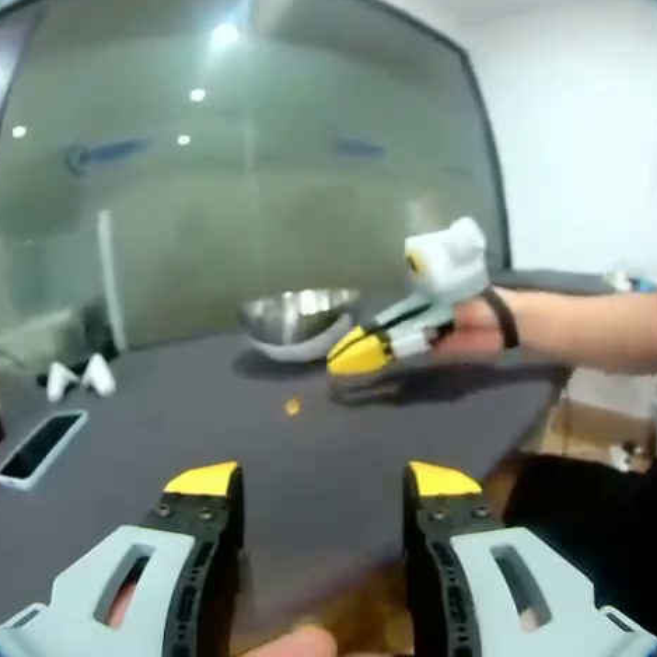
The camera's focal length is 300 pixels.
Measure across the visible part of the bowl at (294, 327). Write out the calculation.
Actual span: about 15.3 cm
Edge pixels: (246, 332), (354, 319)
Span in the image = sqrt((354 - 246)^2 + (332 - 319)^2) = 109 px
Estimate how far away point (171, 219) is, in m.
0.659
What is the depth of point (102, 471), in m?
0.198
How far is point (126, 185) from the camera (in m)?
0.574
